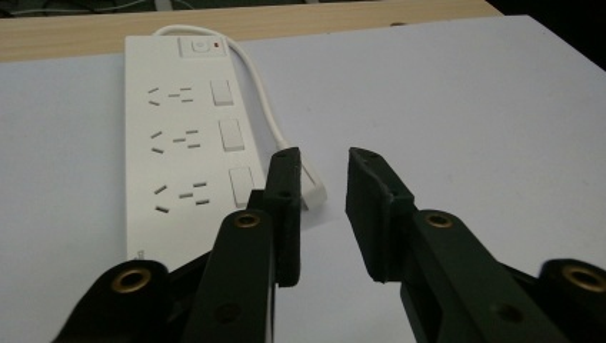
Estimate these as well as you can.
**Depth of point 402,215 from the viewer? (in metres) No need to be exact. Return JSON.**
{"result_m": 0.08}

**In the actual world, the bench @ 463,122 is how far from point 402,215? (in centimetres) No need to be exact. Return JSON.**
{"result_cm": 29}

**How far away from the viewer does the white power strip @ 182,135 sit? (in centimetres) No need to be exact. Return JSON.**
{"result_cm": 22}

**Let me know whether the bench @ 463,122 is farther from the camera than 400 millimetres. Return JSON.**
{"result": false}

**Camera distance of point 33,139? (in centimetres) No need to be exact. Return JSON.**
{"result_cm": 22}

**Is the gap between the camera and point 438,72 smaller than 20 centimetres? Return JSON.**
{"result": false}

